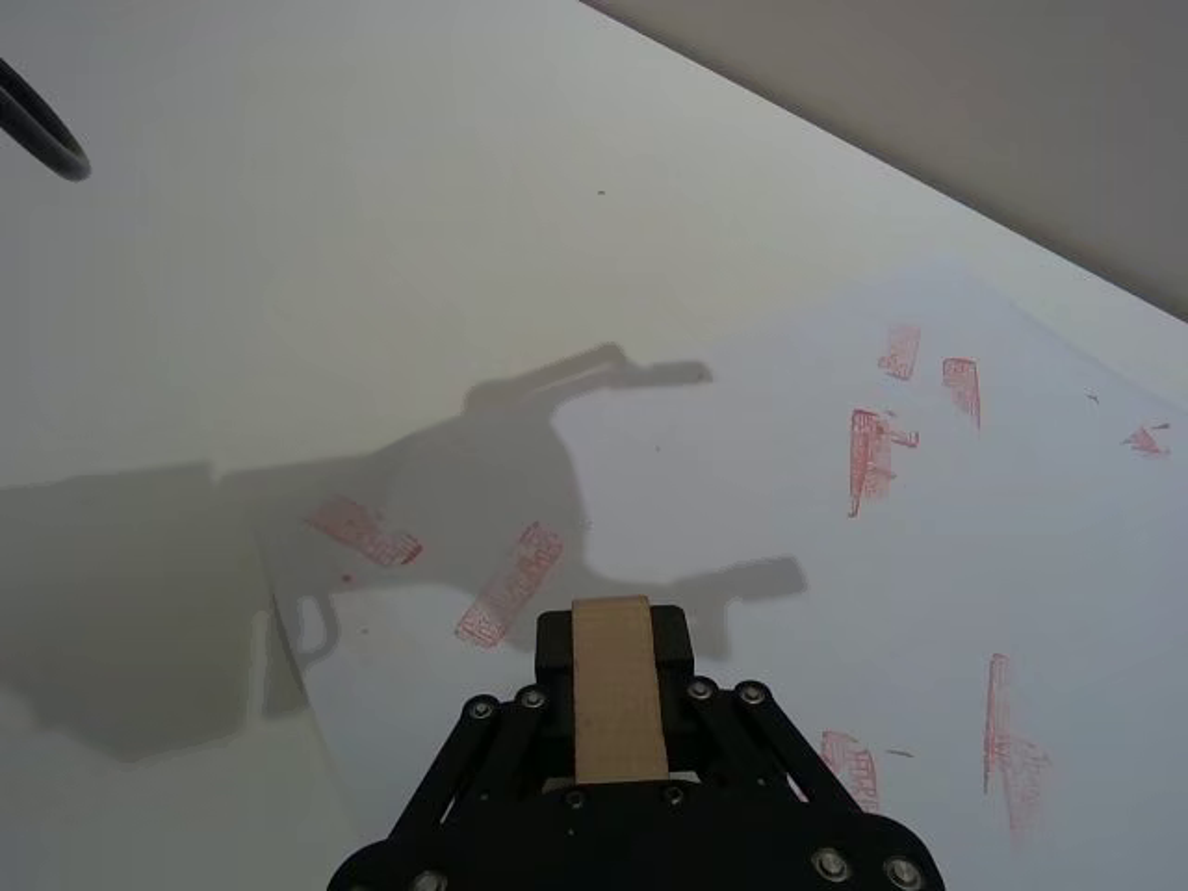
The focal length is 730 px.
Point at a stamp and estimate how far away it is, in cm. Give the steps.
Location: (533, 555)
Edge pixels: (472, 642), (551, 532)
Size in pixels = √((551 − 472)² + (642 − 532)²) = 135 px
Actual size ≈ 3.9 cm
Depth = focal length × actual size ÷ size in pixels = 730 × 3.9 ÷ 135 = 21.1 cm
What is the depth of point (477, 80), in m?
0.402
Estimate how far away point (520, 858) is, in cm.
9.9
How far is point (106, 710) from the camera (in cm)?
17.9
